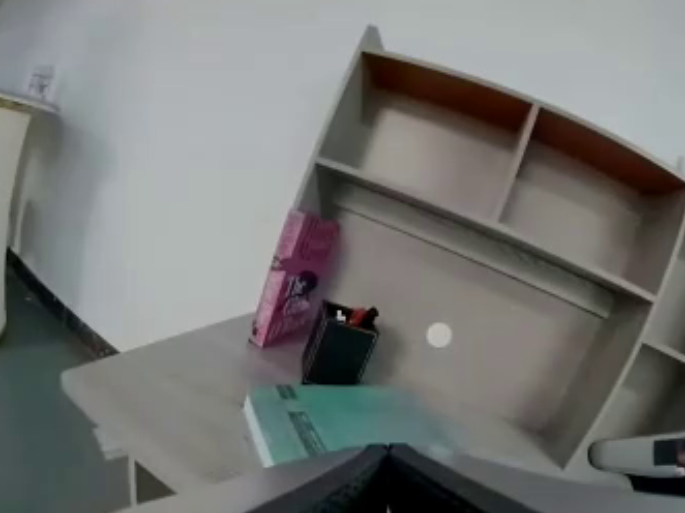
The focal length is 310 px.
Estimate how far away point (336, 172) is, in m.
0.520
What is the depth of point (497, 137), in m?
0.556
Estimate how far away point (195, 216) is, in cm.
69.3
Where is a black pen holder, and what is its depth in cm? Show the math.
Pixel: (338, 352)
Edge pixels: (310, 339), (368, 361)
Apparent span = sqrt((368 - 310)^2 + (361 - 339)^2) = 62 px
Physical span ≈ 9.4 cm
Distance from the camera = focal length * physical span / apparent span = 310 * 9.4 / 62 = 47.0 cm
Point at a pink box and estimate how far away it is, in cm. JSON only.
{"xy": [288, 307], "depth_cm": 56.0}
